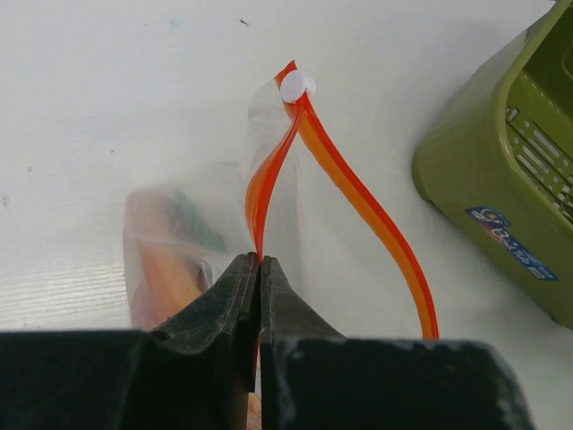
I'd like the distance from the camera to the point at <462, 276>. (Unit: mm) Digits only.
486
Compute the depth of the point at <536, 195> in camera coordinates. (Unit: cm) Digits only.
34.0
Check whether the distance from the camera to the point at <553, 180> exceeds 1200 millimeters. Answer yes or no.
no
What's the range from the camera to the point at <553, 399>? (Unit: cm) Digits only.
49.0
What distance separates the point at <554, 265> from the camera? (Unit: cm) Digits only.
39.7
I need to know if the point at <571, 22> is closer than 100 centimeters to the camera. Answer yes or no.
yes
